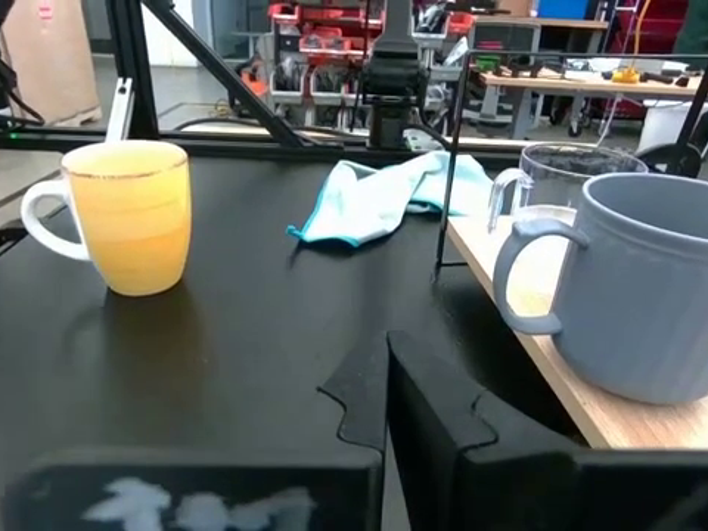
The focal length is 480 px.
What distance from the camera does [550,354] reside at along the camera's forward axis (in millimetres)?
260

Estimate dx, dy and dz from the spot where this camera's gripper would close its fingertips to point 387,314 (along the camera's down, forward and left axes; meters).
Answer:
(0.018, 0.257, -0.018)

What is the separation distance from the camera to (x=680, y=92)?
77.79 inches

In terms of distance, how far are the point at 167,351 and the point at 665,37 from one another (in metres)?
4.05

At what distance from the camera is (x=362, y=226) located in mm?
471

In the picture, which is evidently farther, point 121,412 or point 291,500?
point 121,412

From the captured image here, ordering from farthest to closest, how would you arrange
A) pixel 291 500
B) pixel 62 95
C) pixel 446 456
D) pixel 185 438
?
1. pixel 62 95
2. pixel 185 438
3. pixel 446 456
4. pixel 291 500

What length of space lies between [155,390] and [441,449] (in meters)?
0.26

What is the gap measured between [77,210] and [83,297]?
0.08m

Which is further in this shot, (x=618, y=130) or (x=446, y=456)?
(x=618, y=130)

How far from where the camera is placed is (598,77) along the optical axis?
213.8 cm

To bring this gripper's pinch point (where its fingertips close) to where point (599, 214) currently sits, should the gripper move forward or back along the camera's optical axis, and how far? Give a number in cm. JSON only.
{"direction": "forward", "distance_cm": 9.7}

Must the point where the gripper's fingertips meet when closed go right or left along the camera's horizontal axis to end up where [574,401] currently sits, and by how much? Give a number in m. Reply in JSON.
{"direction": "right", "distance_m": 0.100}

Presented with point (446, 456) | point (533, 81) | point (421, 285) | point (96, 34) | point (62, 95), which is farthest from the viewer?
point (96, 34)

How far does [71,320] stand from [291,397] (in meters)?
0.18

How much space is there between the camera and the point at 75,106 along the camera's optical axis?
3.58 m

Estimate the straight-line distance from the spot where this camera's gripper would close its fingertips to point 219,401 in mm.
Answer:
198

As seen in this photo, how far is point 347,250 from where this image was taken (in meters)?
0.45

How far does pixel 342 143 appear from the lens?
0.70 m

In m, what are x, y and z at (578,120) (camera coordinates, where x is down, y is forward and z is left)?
(-1.085, 3.633, -1.676)

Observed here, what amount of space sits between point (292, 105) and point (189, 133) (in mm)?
1616

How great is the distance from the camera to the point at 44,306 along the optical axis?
0.35 metres

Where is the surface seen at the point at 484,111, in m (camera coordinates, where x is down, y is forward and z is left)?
(-0.944, 2.968, -0.796)

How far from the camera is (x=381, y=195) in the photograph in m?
0.53

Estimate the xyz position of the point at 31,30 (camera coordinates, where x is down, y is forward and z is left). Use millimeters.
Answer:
(-1615, 3190, 2214)

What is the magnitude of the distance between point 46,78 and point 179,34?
3508mm

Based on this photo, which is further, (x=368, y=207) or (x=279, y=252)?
(x=368, y=207)
